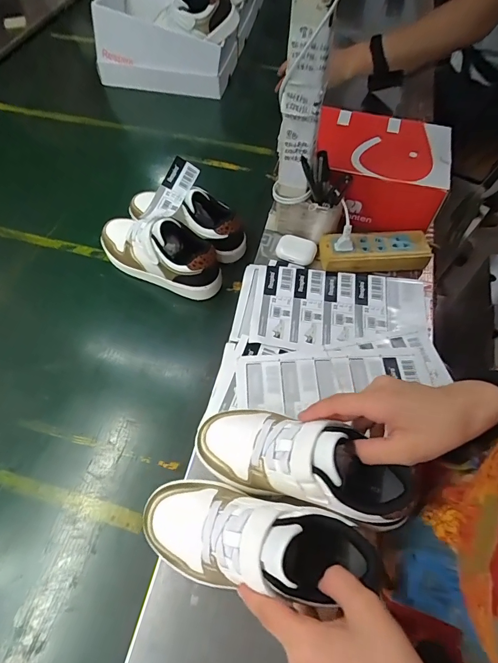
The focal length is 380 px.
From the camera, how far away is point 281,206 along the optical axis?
0.575 metres

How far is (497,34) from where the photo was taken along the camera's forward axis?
0.728m

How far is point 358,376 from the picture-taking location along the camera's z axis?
0.468 meters

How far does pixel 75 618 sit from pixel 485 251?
1662mm

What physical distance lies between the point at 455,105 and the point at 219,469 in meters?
0.975

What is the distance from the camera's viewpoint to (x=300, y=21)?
379mm

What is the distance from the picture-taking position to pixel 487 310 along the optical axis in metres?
1.085

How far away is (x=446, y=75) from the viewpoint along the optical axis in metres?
0.913

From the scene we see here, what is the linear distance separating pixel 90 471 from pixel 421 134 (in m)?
0.669

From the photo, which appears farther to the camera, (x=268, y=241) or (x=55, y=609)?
(x=268, y=241)

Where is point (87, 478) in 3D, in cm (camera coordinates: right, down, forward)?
(-18.7, 17.1, 44.2)

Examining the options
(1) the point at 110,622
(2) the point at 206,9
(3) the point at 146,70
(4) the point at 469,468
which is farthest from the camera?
(3) the point at 146,70

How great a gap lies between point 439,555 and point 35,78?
142.9 cm

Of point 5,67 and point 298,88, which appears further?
point 5,67

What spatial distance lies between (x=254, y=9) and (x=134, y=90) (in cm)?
44.1

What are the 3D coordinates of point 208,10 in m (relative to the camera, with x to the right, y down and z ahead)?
(-0.080, -0.636, 0.755)

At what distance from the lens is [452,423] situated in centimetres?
31.5

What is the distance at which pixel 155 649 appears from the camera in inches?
13.36

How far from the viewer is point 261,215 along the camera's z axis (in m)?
0.891

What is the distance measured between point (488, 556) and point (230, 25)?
0.975 m

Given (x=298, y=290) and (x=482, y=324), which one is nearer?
(x=298, y=290)

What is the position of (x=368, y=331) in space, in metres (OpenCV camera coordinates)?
(0.161, 0.000, 0.511)

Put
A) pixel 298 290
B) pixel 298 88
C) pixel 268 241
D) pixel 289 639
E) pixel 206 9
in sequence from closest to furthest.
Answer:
pixel 289 639 → pixel 298 88 → pixel 298 290 → pixel 268 241 → pixel 206 9
